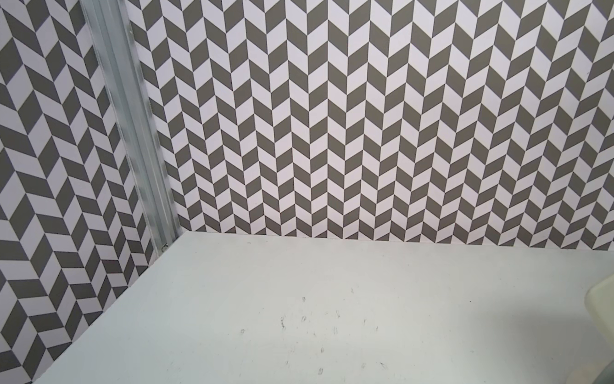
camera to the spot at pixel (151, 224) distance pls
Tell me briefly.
Somewhere near 0.492 metres.

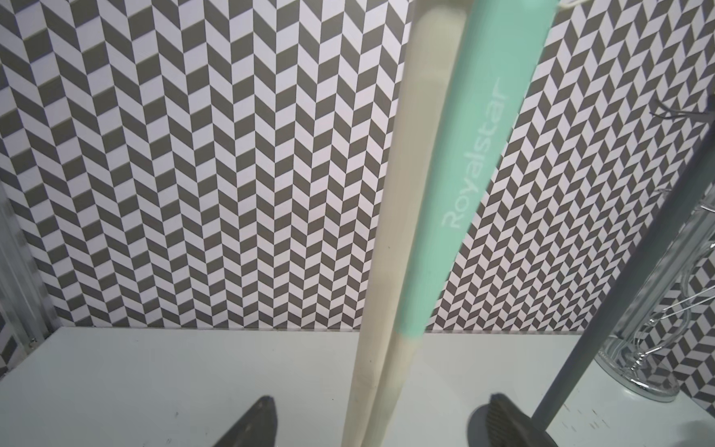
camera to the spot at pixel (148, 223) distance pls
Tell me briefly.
Somewhere near 0.396 metres.

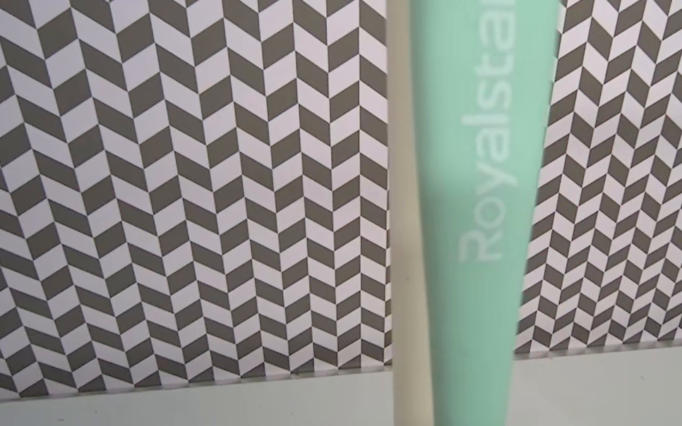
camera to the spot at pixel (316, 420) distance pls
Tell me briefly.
Somewhere near 0.467 metres.

